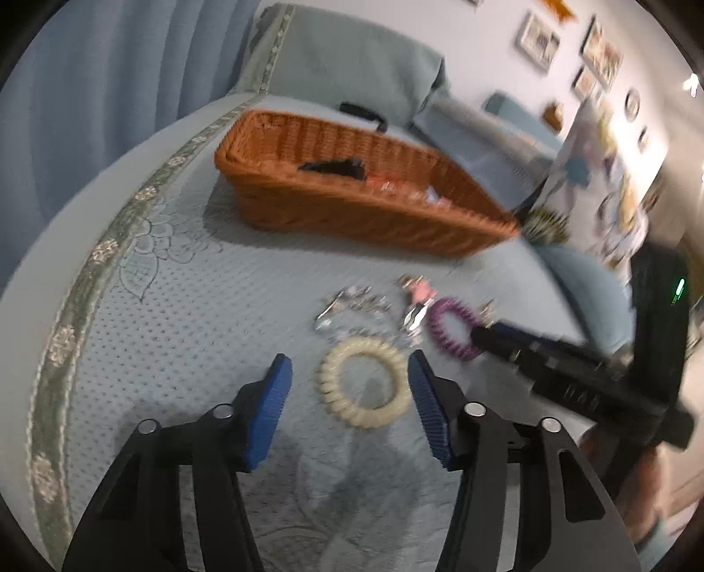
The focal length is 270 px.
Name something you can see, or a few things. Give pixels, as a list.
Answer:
- cream ring [365, 383]

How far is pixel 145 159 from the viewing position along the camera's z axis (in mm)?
250

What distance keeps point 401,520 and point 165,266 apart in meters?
0.208

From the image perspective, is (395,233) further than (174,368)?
Yes

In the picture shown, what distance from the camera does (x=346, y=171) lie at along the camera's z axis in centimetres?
21.2

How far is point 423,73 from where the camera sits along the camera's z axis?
2.816ft

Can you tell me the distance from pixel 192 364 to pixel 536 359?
0.185m

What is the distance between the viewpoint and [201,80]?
50.8 cm

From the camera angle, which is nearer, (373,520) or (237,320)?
(373,520)

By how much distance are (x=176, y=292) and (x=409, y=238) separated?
0.621ft

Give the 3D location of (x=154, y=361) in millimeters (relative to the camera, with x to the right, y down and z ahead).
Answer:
(-105, 37, 112)

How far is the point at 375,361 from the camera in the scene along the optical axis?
0.159 m

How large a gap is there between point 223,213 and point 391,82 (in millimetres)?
1068

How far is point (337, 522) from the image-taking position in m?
0.090

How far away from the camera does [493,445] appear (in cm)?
5.7

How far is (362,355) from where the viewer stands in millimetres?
159

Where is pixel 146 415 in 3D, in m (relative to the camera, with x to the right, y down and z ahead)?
(-0.100, 0.061, 0.092)
